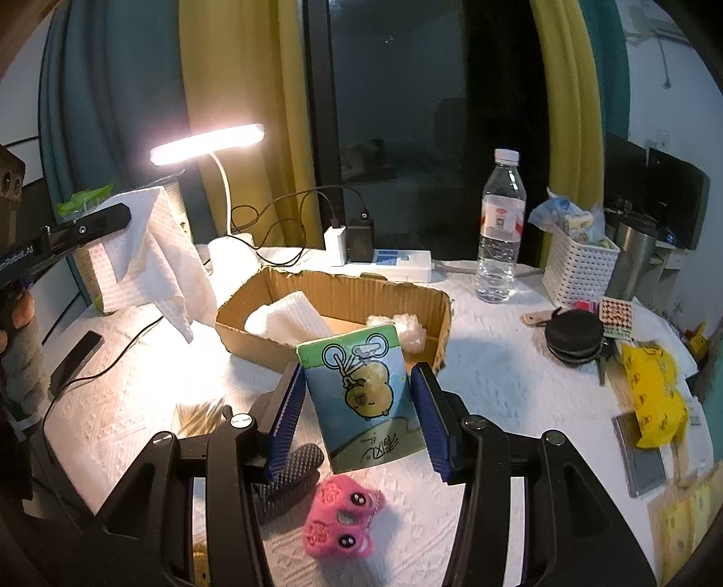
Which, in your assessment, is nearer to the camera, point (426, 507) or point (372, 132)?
point (426, 507)

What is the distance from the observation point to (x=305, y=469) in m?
0.189

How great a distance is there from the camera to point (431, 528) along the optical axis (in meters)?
0.157

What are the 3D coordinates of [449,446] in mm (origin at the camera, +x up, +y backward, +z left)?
(-43, -68, -26)

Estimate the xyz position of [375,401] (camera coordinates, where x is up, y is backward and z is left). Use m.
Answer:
(-0.045, -0.113, -0.008)

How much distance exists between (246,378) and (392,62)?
0.887 metres

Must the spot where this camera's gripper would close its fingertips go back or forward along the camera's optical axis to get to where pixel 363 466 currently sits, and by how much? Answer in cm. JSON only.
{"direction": "back", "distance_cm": 2.2}

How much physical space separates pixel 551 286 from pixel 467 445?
0.435 m

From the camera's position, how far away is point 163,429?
233mm

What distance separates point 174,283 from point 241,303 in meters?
0.192

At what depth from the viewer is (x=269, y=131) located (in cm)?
54.1

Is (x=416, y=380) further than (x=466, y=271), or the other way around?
(x=466, y=271)

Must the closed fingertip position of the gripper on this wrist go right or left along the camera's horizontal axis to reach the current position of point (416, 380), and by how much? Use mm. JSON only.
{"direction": "right", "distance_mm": 23}

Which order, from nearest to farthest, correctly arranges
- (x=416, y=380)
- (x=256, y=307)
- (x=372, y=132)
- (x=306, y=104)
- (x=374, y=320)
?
(x=416, y=380), (x=374, y=320), (x=256, y=307), (x=306, y=104), (x=372, y=132)

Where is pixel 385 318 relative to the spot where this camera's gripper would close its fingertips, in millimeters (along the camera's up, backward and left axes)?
(9, -198, -32)

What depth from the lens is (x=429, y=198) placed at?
2.791ft

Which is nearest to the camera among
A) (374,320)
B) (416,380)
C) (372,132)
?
(416,380)

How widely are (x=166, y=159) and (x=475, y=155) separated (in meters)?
0.846

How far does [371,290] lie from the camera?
343mm

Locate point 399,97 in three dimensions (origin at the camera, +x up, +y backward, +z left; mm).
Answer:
(594, -677, -126)

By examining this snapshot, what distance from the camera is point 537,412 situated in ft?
0.748

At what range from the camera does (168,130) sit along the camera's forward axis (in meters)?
0.487

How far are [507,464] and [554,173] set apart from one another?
971 millimetres

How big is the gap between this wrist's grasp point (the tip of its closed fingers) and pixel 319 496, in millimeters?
127

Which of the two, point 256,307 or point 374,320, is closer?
point 374,320

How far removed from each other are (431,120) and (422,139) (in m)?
0.072

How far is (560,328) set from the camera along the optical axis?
0.909 ft
